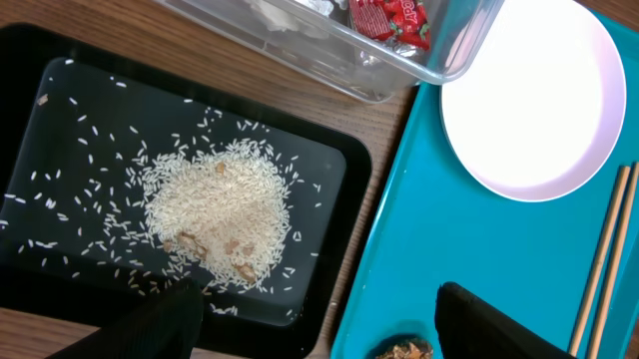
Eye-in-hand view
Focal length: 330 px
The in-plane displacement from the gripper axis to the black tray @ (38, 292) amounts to 0.209 m left and 0.108 m down.
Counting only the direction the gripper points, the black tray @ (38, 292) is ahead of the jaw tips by 0.106 m.
